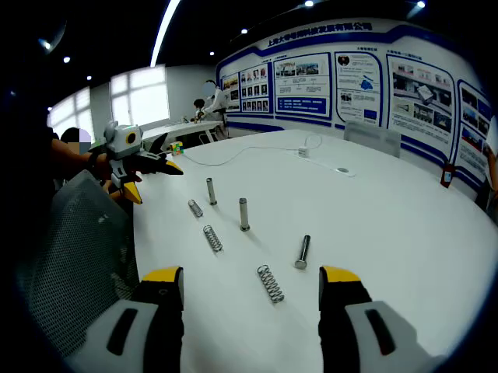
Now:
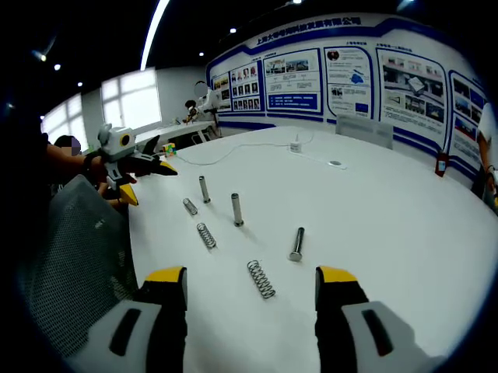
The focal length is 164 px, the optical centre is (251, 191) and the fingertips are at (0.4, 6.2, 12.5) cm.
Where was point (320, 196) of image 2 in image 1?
[326, 203]
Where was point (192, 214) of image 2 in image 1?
[197, 216]
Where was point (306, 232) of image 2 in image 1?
[312, 240]
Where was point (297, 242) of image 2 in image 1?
[303, 250]
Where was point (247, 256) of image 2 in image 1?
[253, 261]
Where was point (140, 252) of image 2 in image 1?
[143, 251]
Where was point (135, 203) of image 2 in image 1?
[139, 201]
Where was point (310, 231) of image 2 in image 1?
[315, 238]
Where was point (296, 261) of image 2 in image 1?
[301, 269]
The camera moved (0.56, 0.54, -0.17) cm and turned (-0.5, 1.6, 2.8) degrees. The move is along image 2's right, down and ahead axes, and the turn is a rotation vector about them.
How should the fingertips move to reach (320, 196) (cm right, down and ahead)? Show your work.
Match in image 1: (326, 203)
Lens distortion: small
With the camera's turn undone = (326, 203) rotated by (0.5, -1.6, -2.8) degrees = (321, 198)
Disparity in y = 198 - 196 = 2 px, too small to triangulate
Estimated depth ≈ 33.2 cm
Right of the camera ≈ 14.7 cm
Down from the camera ≈ 1.0 cm
From the fingertips = (right, down, depth) - fingertips = (14.7, 1.0, 33.2) - (0.4, 6.2, 12.5) = (14.3, -5.2, 20.7) cm
Between the fingers? no
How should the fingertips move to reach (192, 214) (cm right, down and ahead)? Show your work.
Match in image 1: (197, 216)
Lens distortion: small
With the camera's turn undone = (197, 216) rotated by (0.5, -1.6, -2.8) degrees = (193, 218)
Disparity in y = 218 - 214 = 4 px, too small to triangulate
Estimated depth ≈ 30.7 cm
Right of the camera ≈ -11.7 cm
Down from the camera ≈ 4.6 cm
From the fingertips = (right, down, depth) - fingertips = (-11.7, 4.6, 30.7) - (0.4, 6.2, 12.5) = (-12.1, -1.6, 18.2) cm
Between the fingers? no
